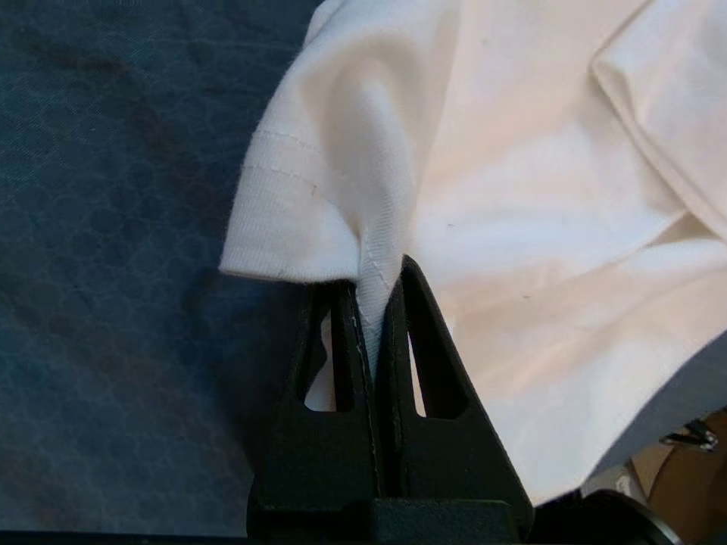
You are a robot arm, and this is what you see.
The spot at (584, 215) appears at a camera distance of 6.6 inches.
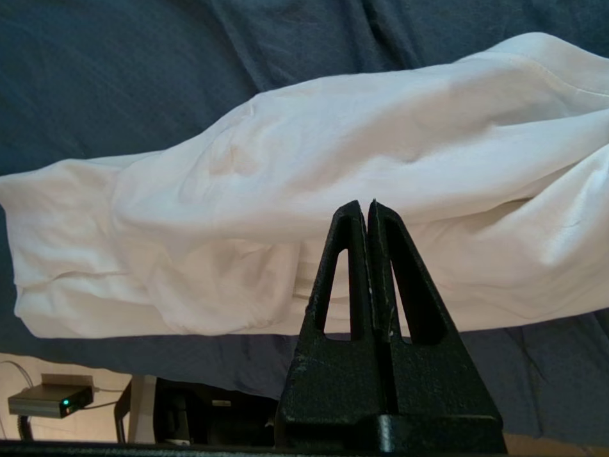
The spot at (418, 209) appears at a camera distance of 8.9 inches.
